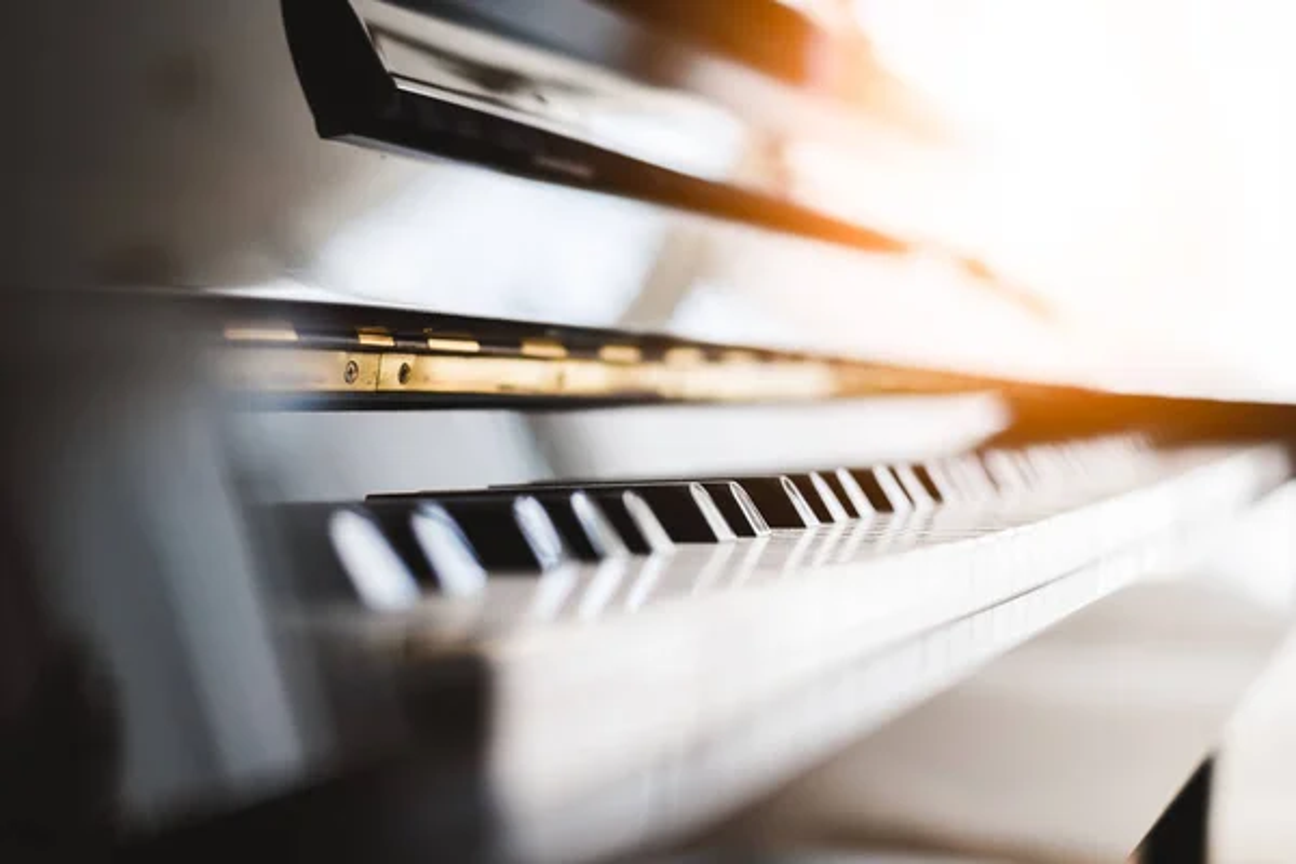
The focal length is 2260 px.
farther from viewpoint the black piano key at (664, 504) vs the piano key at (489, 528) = the black piano key
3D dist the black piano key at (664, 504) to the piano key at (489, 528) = 12 centimeters
